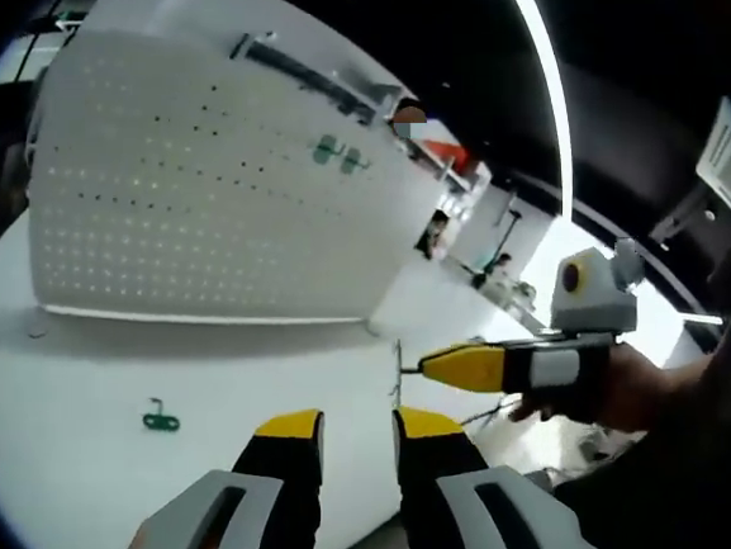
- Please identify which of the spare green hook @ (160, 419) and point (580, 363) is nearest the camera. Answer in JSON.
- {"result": "point (580, 363)"}
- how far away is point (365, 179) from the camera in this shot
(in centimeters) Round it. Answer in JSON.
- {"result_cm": 43}
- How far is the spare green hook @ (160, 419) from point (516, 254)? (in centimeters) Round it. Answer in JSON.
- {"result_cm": 564}
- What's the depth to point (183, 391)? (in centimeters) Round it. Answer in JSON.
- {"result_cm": 25}
